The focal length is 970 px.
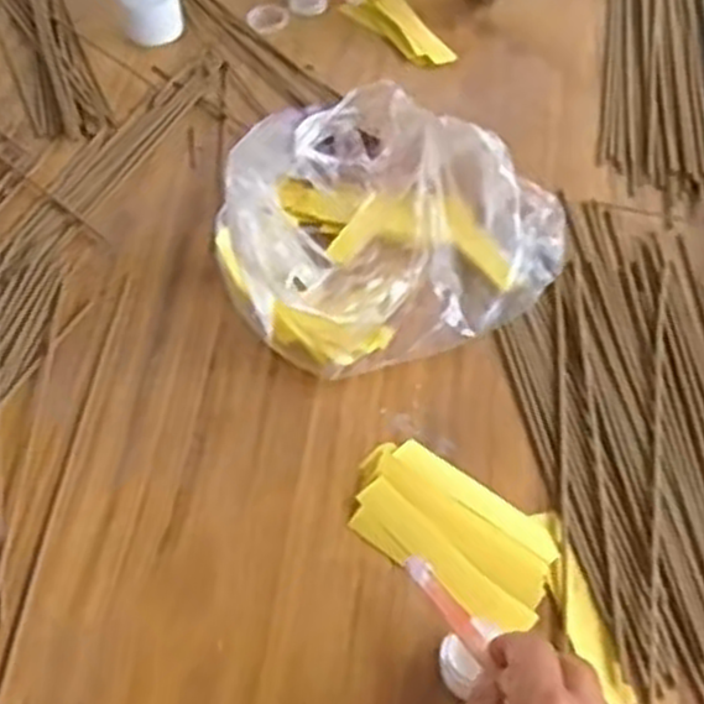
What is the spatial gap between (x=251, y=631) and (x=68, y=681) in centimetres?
9.7

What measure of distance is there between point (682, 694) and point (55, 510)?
35.1cm

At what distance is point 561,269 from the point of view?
0.67 m

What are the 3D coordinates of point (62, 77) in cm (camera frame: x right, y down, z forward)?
(-25.3, -24.0, 84.2)

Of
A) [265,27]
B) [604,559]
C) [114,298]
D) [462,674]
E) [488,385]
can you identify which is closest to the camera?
[462,674]

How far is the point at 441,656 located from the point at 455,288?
235 millimetres

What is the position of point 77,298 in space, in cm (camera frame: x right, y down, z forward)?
(-19.2, -3.7, 67.4)

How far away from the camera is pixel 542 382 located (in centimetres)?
61.2

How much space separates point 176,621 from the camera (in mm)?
521

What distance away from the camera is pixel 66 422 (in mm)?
606

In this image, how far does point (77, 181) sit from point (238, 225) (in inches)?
9.16

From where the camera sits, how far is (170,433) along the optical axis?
0.60m

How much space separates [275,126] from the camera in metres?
0.67

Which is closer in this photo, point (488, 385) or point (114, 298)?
point (488, 385)

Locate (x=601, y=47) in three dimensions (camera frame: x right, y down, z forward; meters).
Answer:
(0.215, -0.262, 0.848)

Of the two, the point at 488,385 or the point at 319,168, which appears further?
the point at 319,168

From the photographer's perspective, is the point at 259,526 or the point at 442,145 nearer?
the point at 259,526

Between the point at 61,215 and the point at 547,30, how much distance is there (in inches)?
18.10

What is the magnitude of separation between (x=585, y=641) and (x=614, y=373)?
18.0 cm

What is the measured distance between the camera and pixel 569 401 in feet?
1.98

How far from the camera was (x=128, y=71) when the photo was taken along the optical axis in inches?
33.74

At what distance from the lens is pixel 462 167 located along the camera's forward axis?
69.3 centimetres

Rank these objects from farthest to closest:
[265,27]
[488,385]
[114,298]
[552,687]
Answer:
[265,27]
[114,298]
[488,385]
[552,687]
